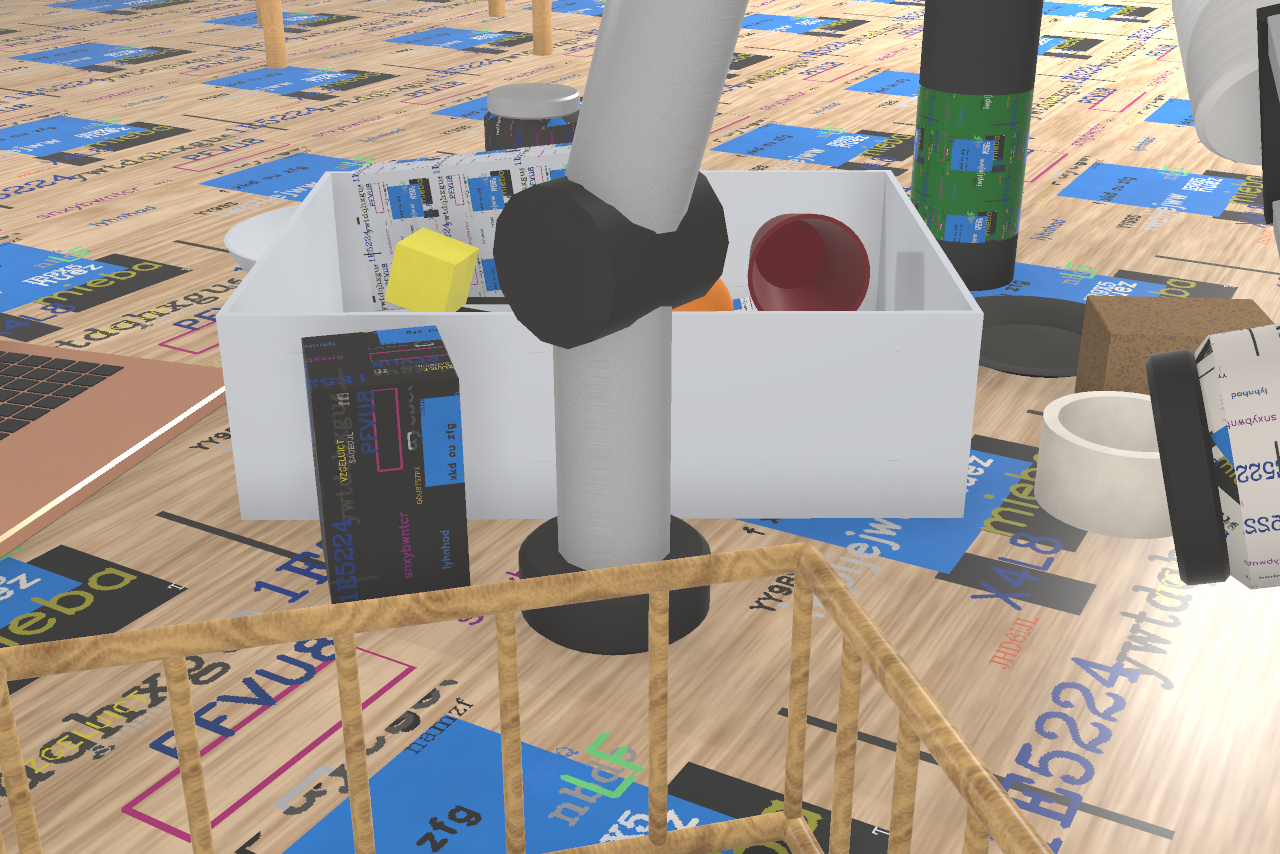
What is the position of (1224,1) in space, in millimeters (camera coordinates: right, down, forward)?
(206, -150, 516)

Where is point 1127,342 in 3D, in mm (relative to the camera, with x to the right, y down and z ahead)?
(287, -50, 862)

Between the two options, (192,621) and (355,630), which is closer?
(355,630)

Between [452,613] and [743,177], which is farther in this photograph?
[743,177]

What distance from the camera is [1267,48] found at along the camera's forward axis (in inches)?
18.96

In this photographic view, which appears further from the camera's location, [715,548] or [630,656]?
[715,548]

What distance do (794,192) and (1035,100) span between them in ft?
3.022

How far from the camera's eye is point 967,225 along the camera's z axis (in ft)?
3.751

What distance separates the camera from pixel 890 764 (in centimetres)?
61.1

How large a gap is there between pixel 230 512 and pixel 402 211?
24.5 centimetres

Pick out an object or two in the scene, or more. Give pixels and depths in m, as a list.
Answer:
- jar (1222, 454): 0.433 m
- cup (807, 265): 0.994 m

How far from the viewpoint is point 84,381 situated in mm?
961

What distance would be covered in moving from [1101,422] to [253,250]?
0.677 m

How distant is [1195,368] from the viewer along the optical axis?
0.453 meters

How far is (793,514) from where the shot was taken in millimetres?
811

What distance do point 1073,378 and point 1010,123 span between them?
23.1cm

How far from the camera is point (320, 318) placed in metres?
0.762

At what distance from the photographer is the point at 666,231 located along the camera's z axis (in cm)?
62.3
